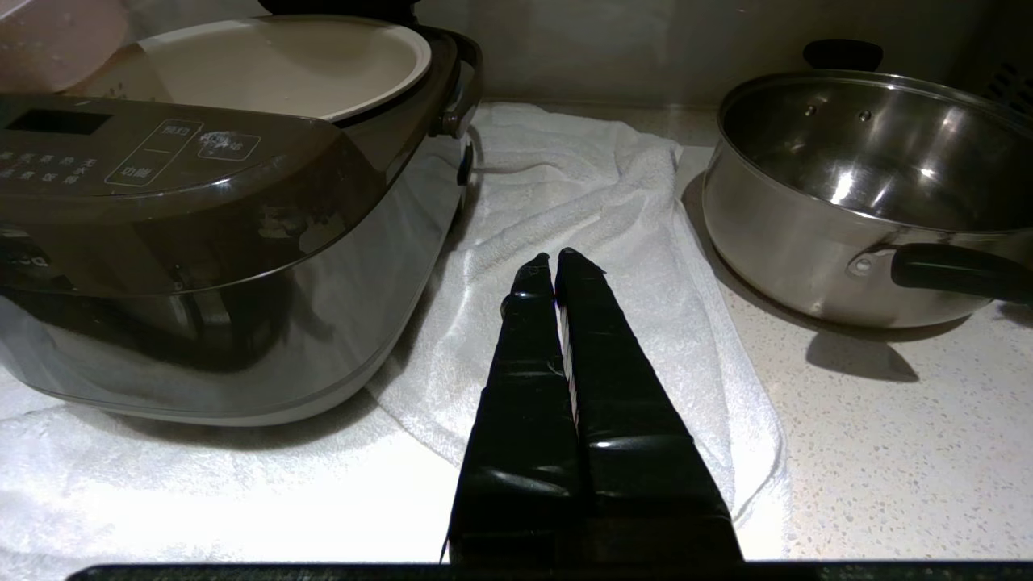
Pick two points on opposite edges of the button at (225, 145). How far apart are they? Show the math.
True size ≈ 2.3 cm
Edges: (203, 143), (254, 148)
Size in the image = sqrt((254 - 203)^2 + (148 - 143)^2) = 51 px
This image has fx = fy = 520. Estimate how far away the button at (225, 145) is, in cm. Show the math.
Distance from the camera = focal length * true size / size in the image = 520 * 2.3 / 51 = 23.5 cm
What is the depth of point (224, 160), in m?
0.214
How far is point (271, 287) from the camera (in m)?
0.234
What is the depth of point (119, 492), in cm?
31.5
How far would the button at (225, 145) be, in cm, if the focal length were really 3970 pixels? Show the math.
Distance from the camera = focal length * true size / size in the image = 3970 * 2.3 / 51 = 179.0 cm
